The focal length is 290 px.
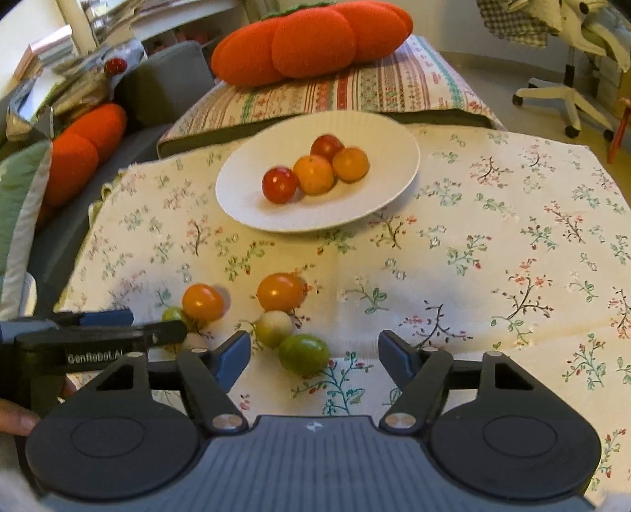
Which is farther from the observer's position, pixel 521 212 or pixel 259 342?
pixel 521 212

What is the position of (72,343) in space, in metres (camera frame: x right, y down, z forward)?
(-0.130, 0.041, 0.115)

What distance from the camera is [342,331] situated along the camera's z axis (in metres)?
0.208

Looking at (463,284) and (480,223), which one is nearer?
(463,284)

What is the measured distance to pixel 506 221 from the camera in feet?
0.773

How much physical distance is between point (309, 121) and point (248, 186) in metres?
0.124

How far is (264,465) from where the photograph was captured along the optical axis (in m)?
0.044

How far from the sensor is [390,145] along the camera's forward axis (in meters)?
0.284

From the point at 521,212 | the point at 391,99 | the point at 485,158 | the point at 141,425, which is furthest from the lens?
the point at 391,99

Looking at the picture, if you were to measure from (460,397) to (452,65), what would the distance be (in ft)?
6.423

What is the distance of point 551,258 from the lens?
19.9cm

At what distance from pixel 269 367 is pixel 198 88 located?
2.235 feet

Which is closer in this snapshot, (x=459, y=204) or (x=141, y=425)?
(x=141, y=425)

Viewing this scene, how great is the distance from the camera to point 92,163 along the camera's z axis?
1.321 feet

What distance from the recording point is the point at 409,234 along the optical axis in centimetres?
25.2

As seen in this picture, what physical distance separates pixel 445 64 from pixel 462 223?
36.9 centimetres

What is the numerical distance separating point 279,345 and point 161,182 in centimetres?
33.7

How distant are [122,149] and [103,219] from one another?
23.3cm

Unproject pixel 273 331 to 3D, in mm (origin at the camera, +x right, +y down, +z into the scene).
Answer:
(-28, 45, 202)

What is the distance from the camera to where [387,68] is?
0.365 metres

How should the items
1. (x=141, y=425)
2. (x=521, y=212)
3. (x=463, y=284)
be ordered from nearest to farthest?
(x=141, y=425) < (x=463, y=284) < (x=521, y=212)

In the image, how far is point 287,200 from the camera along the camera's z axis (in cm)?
27.6

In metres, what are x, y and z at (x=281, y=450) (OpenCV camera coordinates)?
(-0.006, 0.035, 0.048)
